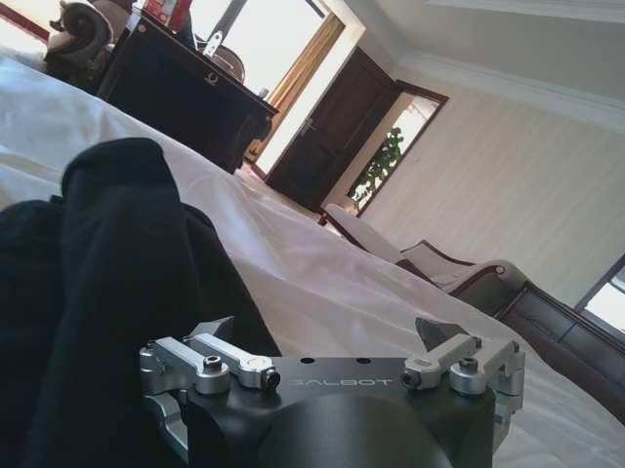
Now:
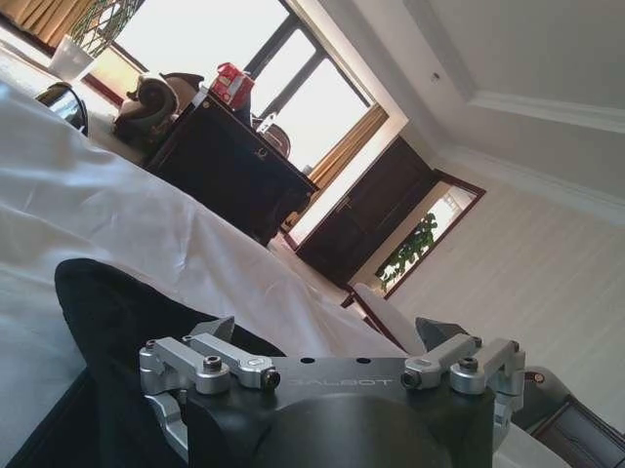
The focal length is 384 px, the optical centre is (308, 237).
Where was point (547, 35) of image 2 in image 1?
out of view
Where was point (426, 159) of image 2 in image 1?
[387, 70]
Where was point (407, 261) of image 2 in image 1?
[377, 178]
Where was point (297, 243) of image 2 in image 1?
[265, 172]
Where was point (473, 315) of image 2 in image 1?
[441, 222]
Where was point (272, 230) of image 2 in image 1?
[236, 161]
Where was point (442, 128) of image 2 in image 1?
[402, 34]
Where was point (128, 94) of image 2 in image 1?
[52, 23]
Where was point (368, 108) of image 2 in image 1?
[323, 19]
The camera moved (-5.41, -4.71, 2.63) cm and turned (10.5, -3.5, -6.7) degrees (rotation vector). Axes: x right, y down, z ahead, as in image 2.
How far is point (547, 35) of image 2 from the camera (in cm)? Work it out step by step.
Same point in image 1: out of view, so can't triangulate
Estimated depth ≈ 257.4 cm
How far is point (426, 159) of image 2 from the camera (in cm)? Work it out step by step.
Same point in image 1: (387, 70)
Lens distortion: small
Corrected for the turn = (387, 70) rotated by (-10.5, 3.5, 6.7) degrees = (421, 157)
Shift in x = 421 - 426 = -5 px, too small to triangulate
Estimated depth ≈ 503.3 cm
